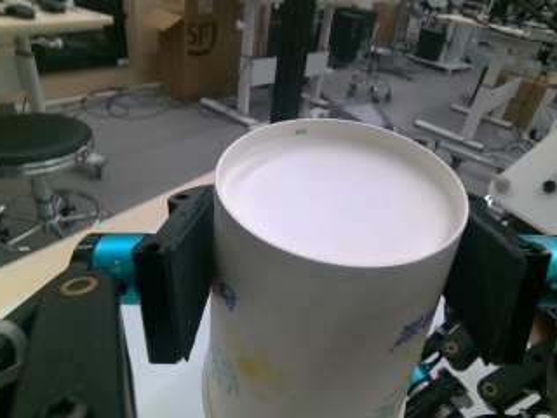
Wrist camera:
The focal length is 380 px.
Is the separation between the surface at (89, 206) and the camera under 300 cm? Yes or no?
yes

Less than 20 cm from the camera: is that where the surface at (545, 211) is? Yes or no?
yes

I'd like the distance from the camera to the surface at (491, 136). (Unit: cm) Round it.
approximately 270 cm

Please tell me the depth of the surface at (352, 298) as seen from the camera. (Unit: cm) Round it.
approximately 8 cm

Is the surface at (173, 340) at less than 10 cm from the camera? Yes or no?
yes

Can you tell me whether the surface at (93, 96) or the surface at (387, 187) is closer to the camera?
the surface at (387, 187)

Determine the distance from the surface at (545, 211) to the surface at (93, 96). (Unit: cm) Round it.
approximately 270 cm

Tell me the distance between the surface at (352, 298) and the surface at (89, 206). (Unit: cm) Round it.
approximately 155 cm

